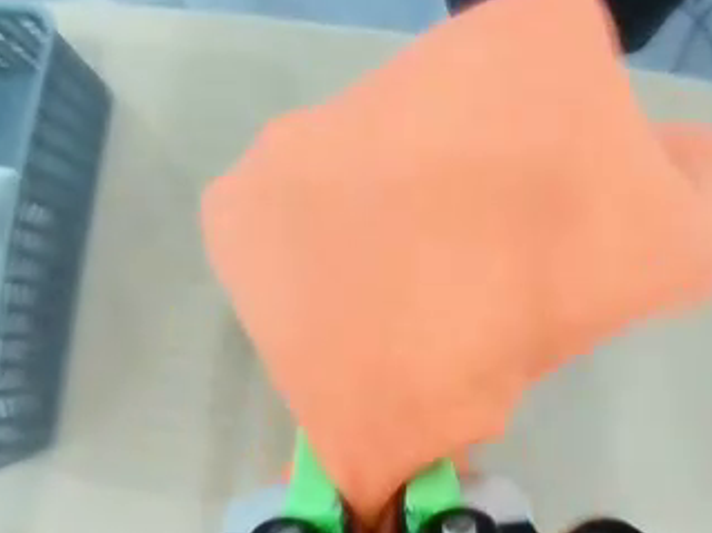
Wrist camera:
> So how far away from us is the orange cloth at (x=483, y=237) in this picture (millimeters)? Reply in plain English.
The orange cloth at (x=483, y=237) sits 125 millimeters from the camera.
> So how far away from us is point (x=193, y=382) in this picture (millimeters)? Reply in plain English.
Point (x=193, y=382) sits 562 millimeters from the camera.
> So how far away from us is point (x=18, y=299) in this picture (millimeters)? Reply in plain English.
Point (x=18, y=299) sits 476 millimeters from the camera.
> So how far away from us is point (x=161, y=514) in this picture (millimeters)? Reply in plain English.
Point (x=161, y=514) sits 556 millimeters from the camera.
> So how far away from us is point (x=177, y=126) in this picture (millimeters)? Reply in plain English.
Point (x=177, y=126) sits 579 millimeters from the camera.
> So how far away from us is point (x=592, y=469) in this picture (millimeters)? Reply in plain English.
Point (x=592, y=469) sits 528 millimeters from the camera.
